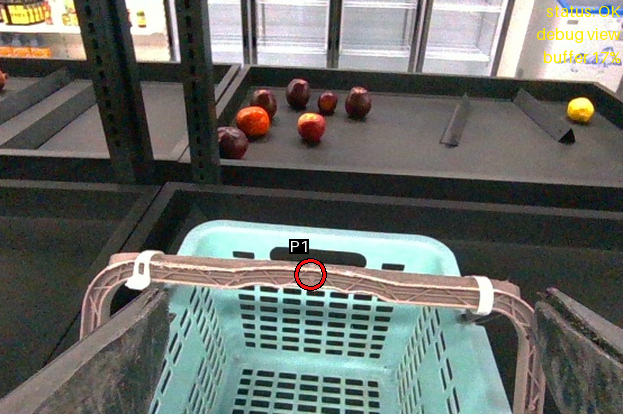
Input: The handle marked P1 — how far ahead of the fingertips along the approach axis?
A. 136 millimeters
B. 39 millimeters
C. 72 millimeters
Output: A
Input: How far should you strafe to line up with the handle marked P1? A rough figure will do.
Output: Left: 7 millimeters
